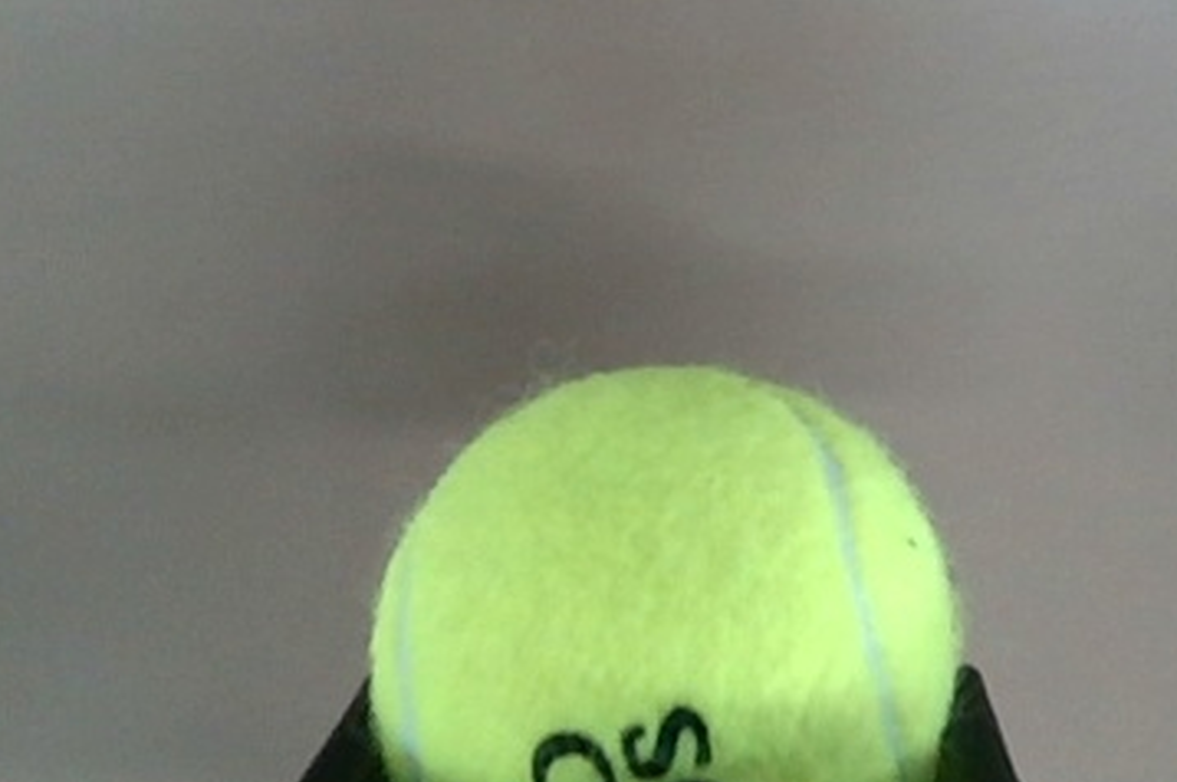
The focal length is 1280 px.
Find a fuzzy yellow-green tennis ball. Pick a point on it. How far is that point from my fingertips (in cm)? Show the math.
Where the fingertips would meet: at (673, 721), depth ≈ 16.4 cm
Fuzzy yellow-green tennis ball: at (665, 645), depth ≈ 11.6 cm
Ahead = object depth - fingertip depth = 11.6 - 16.4 = -4.8 cm
Right of the fingertips ≈ 0.2 cm
Down from the fingertips ≈ -2.4 cm
Total distance = √(ahead² + right² + down²) = √((-4.8)² + 0.2² + (-2.4)²) = 5.4 cm
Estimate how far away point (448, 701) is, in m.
0.120
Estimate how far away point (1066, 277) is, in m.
0.286
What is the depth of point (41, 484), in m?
0.313
